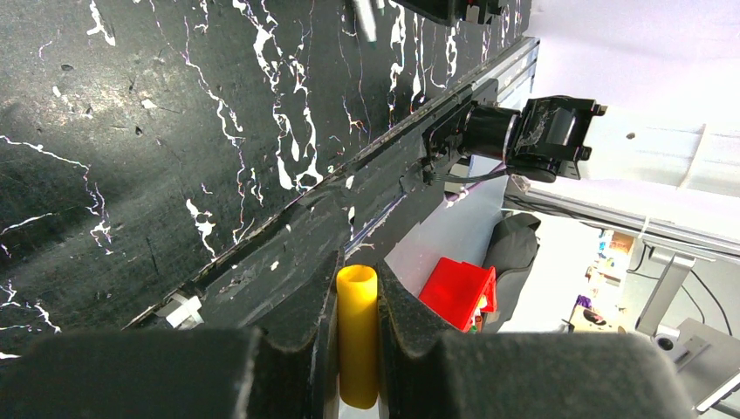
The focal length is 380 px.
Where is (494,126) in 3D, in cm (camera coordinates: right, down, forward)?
(15.2, -10.1, 43.7)

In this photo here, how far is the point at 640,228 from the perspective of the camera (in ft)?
2.178

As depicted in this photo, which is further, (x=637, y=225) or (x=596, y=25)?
(x=637, y=225)

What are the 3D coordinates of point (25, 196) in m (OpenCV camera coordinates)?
(-0.132, -0.006, 0.145)

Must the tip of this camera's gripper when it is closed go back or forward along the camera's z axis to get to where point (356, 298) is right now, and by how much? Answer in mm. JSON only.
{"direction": "back", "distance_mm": 51}

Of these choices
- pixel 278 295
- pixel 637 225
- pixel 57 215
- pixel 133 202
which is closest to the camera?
pixel 57 215

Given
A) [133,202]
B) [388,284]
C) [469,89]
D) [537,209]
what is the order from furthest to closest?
[537,209] > [469,89] > [133,202] > [388,284]

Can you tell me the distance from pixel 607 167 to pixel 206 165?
1.193 feet

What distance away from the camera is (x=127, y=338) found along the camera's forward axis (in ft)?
0.109

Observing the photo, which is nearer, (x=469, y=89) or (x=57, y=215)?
(x=57, y=215)

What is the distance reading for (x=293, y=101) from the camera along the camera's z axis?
0.243 meters

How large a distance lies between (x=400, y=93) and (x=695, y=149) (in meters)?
0.268

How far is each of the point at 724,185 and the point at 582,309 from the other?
273.3 centimetres

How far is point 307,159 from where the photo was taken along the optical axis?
270mm

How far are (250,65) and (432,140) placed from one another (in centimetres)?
24.5

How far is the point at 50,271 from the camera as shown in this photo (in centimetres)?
15.9

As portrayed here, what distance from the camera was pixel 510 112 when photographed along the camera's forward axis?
0.435 m

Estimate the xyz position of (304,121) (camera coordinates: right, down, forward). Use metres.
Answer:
(-0.040, -0.062, 0.256)

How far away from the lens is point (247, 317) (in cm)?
26.9

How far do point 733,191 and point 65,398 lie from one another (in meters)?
0.462

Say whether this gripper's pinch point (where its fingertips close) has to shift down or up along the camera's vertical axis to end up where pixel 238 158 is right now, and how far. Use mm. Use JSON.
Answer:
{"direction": "up", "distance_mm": 51}

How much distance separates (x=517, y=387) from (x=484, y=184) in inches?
25.10

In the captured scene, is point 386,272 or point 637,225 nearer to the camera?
point 386,272

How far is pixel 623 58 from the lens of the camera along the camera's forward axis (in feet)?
1.887

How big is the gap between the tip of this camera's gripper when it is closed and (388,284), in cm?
4.3

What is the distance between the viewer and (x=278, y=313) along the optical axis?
8.6 cm

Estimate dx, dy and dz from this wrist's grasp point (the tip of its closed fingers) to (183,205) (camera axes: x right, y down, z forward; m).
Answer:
(-0.094, -0.023, 0.052)
